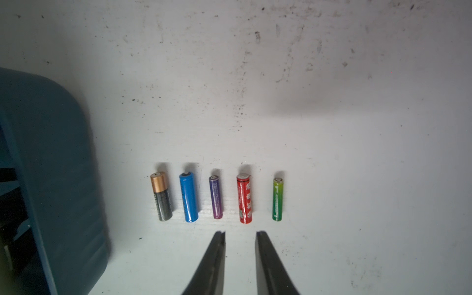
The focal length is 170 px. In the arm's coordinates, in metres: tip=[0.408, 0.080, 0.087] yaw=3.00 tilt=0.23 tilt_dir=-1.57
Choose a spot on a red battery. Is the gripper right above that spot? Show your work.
Red battery: pixel (243, 177)
Spot straight below the gripper: (239, 185)
Offset right in the picture ≈ 0.004 m
Offset up in the picture ≈ 0.007 m
Picture right, in the arm's axes = (cos(yaw), sin(yaw)) = (cos(3.00), sin(3.00)) = (-0.990, 0.141)
Picture up, in the arm's axes = (-sin(yaw), cos(yaw)) = (-0.141, -0.990)
Move = offset right × picture right + offset up × picture up = 0.004 × (-0.990, 0.141) + 0.007 × (-0.141, -0.990) = (-0.005, -0.006) m
Target = tip + move = (0.408, 0.080) + (-0.005, -0.006) = (0.403, 0.074) m
Distance to move = √((-0.005)² + (-0.006)²) = 0.008 m
Lined up (within 0.02 m)? 0.008 < 0.02, so yes
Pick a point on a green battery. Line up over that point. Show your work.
Green battery: pixel (277, 180)
Spot straight below the gripper: (239, 185)
Offset right in the picture ≈ 0.038 m
Offset up in the picture ≈ 0.002 m
Picture right, in the arm's axes = (cos(yaw), sin(yaw)) = (cos(3.00), sin(3.00)) = (-0.990, 0.141)
Picture up, in the arm's axes = (-sin(yaw), cos(yaw)) = (-0.141, -0.990)
Move = offset right × picture right + offset up × picture up = 0.038 × (-0.990, 0.141) + 0.002 × (-0.141, -0.990) = (-0.038, 0.003) m
Target = tip + move = (0.408, 0.080) + (-0.038, 0.003) = (0.370, 0.083) m
Distance to move = √((-0.038)² + 0.003²) = 0.038 m
Lined up before the move (within 0.02 m)? 0.038 ≥ 0.02, so no
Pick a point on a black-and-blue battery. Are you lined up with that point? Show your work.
Black-and-blue battery: pixel (187, 182)
Spot straight below the gripper: (239, 185)
Offset right in the picture ≈ -0.052 m
Offset up in the picture ≈ 0.002 m
Picture right, in the arm's axes = (cos(yaw), sin(yaw)) = (cos(3.00), sin(3.00)) = (-0.990, 0.141)
Picture up, in the arm's axes = (-sin(yaw), cos(yaw)) = (-0.141, -0.990)
Move = offset right × picture right + offset up × picture up = -0.052 × (-0.990, 0.141) + 0.002 × (-0.141, -0.990) = (0.051, -0.009) m
Target = tip + move = (0.408, 0.080) + (0.051, -0.009) = (0.459, 0.071) m
Distance to move = √(0.051² + (-0.009)²) = 0.052 m
Lined up (within 0.02 m)? 0.052 ≥ 0.02, so no
